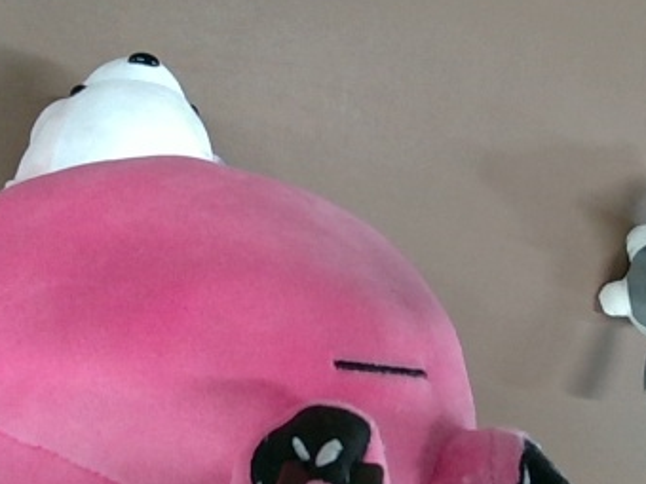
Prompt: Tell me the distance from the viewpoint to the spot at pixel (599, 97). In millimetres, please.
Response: 731 millimetres

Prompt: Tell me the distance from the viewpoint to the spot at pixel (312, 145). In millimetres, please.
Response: 599 millimetres

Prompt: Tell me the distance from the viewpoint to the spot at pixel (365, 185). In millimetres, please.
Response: 629 millimetres

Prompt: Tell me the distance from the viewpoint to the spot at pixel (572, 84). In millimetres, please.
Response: 711 millimetres

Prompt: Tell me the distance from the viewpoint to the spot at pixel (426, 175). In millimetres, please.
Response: 655 millimetres

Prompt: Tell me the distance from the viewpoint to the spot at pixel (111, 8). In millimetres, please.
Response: 510 millimetres

